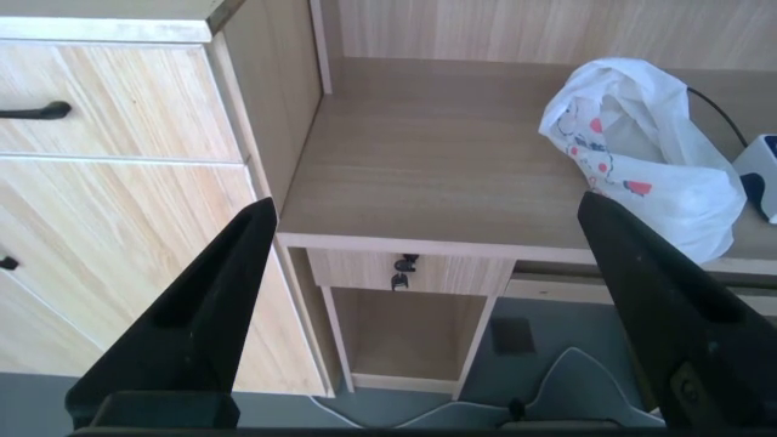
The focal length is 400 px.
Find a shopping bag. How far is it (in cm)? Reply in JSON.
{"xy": [642, 145], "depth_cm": 59.4}
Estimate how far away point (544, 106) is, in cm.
66.3
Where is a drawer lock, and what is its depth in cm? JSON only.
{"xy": [401, 277], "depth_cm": 54.2}
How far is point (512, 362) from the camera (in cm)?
106.0
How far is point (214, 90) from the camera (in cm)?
35.1
